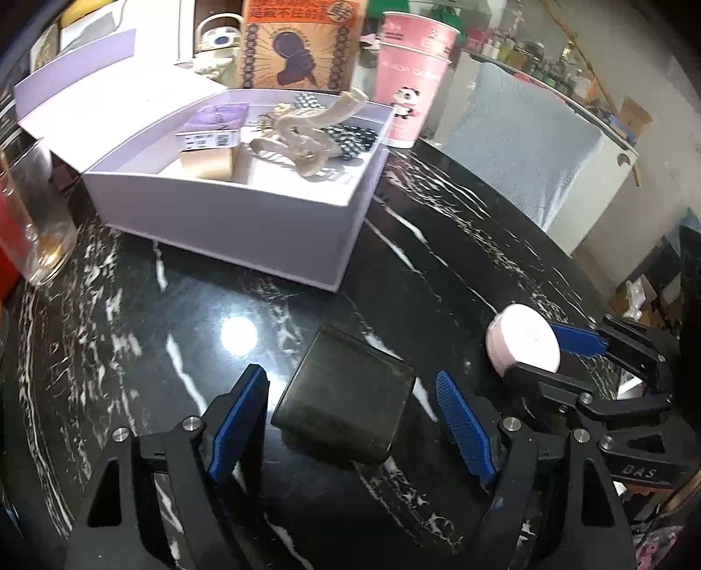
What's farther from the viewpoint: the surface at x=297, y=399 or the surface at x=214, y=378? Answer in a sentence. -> Seen from the camera, of the surface at x=297, y=399 and the surface at x=214, y=378 the further one is the surface at x=214, y=378.
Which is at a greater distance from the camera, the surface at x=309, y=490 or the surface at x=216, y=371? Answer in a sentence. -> For the surface at x=309, y=490 versus the surface at x=216, y=371, the deeper object is the surface at x=216, y=371.
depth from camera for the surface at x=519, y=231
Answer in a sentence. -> In camera coordinates, the surface at x=519, y=231 has a depth of 9.3in.
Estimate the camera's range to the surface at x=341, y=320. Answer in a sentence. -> The surface at x=341, y=320 is at a depth of 5.7in.
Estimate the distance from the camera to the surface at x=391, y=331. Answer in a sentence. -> From the lens, the surface at x=391, y=331 is about 5.8in away.
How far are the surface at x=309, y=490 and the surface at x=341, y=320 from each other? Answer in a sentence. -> The direct distance between the surface at x=309, y=490 and the surface at x=341, y=320 works out to 3.5in.
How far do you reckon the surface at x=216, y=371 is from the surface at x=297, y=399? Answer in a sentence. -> Measured point to point, the surface at x=216, y=371 and the surface at x=297, y=399 are 2.1in apart.
